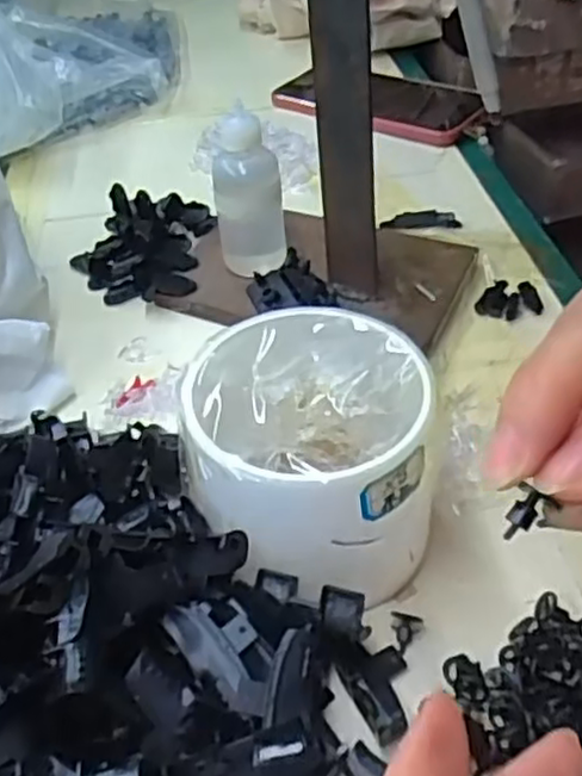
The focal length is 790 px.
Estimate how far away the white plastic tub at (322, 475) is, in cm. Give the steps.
Edge pixels: (313, 308), (313, 597)
True size: about 10.4 cm
Size in the image = 597 - 308 = 289 px
Distance = focal length * true size / size in the image = 790 * 10.4 / 289 = 28.4 cm
